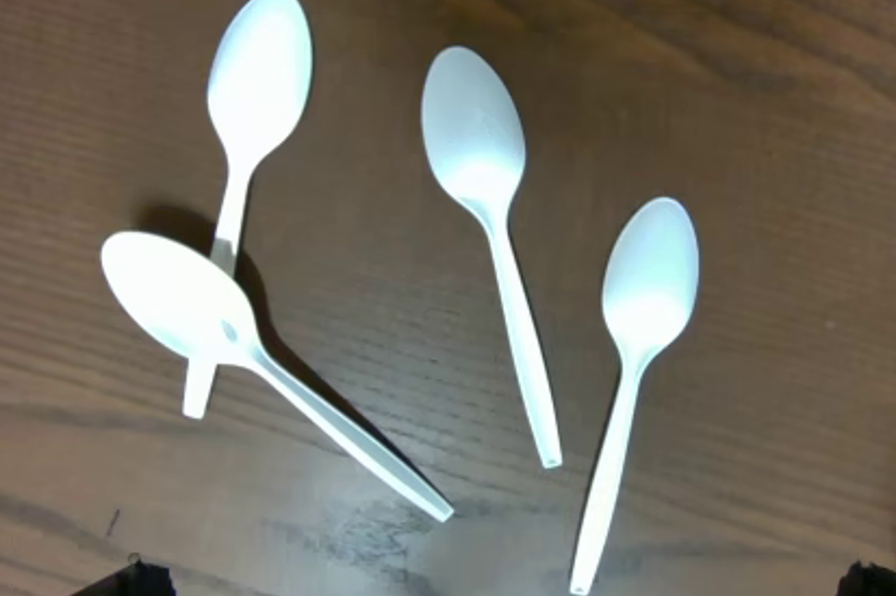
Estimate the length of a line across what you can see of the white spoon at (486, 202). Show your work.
Actual size ~ 15.2 cm
Edges: (455, 49), (532, 431)
Size in pixels = sqrt((532 - 455)**2 + (431 - 49)**2) = 390 px
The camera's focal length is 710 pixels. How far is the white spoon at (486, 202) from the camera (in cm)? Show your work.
Distance from the camera = focal length * actual size / size in pixels = 710 * 15.2 / 390 = 27.7 cm
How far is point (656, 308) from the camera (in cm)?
27.8
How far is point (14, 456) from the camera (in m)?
0.290
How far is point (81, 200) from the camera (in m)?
0.272
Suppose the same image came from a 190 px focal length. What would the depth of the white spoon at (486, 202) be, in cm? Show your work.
Distance from the camera = focal length * actual size / size in pixels = 190 * 15.2 / 390 = 7.4 cm
